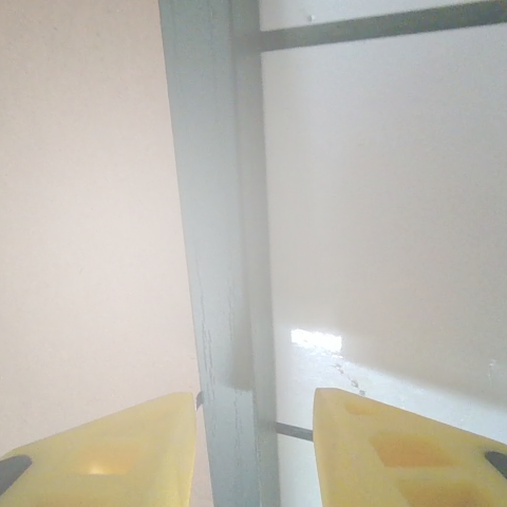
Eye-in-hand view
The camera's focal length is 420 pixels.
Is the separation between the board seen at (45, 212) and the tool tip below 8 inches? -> Yes.
